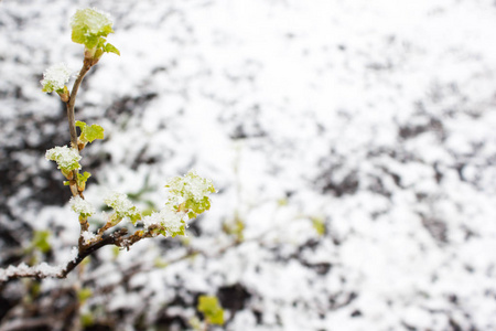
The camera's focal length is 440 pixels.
<question>Please tell me how long the green foliage at column 93, row 31 is. Give it in cm.</question>
<answer>The maximum extent of the green foliage at column 93, row 31 is roughly 2.2 centimeters.</answer>
<question>Hey, how wide's the green foliage at column 93, row 31 in cm?</question>
<answer>Width-wise, the green foliage at column 93, row 31 comes in at 1.5 centimeters.</answer>
<question>What's the range from the camera to the green foliage at column 93, row 31 in cm?</question>
<answer>The depth of the green foliage at column 93, row 31 is 15.7 centimeters.</answer>
